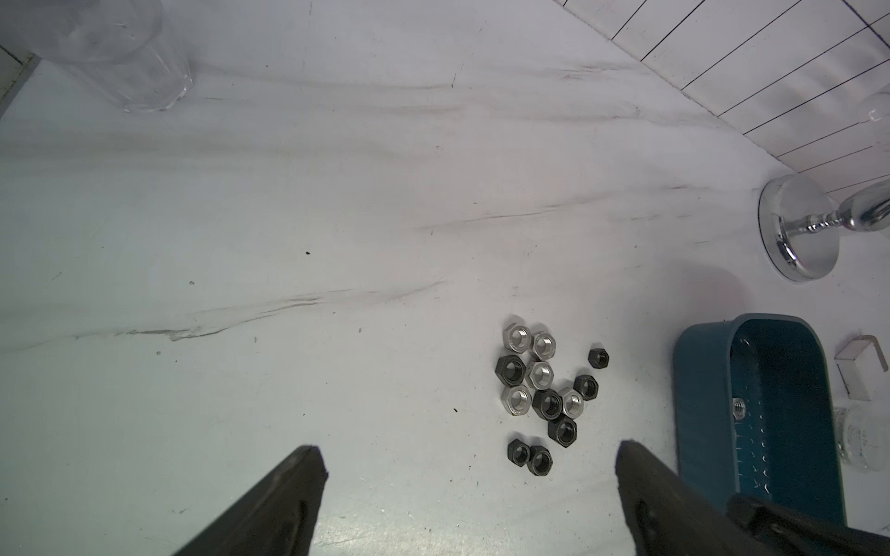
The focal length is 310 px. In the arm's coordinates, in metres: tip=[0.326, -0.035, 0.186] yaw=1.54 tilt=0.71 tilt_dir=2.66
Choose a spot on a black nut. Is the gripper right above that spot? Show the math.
Black nut: pixel (511, 367)
Going straight down, the gripper lands at: (383, 378)
Offset right in the image ≈ 0.114 m
Offset up in the image ≈ 0.005 m
Image right, in the arm's axes = (cos(yaw), sin(yaw)) = (cos(1.54), sin(1.54)) = (0.031, 1.000)
Image up, in the arm's axes = (-sin(yaw), cos(yaw)) = (-1.000, 0.031)
Move = offset right × image right + offset up × image up = 0.114 × (0.031, 1.000) + 0.005 × (-1.000, 0.031) = (-0.001, 0.114) m
Target = tip + move = (0.326, -0.035) + (-0.001, 0.114) = (0.325, 0.079) m
Length of the move = √((-0.001)² + 0.114²) = 0.114 m
Lined up (within 0.02 m)? 0.114 ≥ 0.02, so no
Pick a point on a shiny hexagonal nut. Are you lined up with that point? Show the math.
Shiny hexagonal nut: pixel (585, 383)
Going straight down, the gripper lands at: (383, 378)
Offset right in the image ≈ 0.191 m
Offset up in the image ≈ -0.011 m
Image right, in the arm's axes = (cos(yaw), sin(yaw)) = (cos(1.54), sin(1.54)) = (0.031, 1.000)
Image up, in the arm's axes = (-sin(yaw), cos(yaw)) = (-1.000, 0.031)
Move = offset right × image right + offset up × image up = 0.191 × (0.031, 1.000) + (-0.011) × (-1.000, 0.031) = (0.017, 0.191) m
Target = tip + move = (0.326, -0.035) + (0.017, 0.191) = (0.343, 0.156) m
Length of the move = √(0.017² + 0.191²) = 0.192 m
Lined up (within 0.02 m)? 0.192 ≥ 0.02, so no
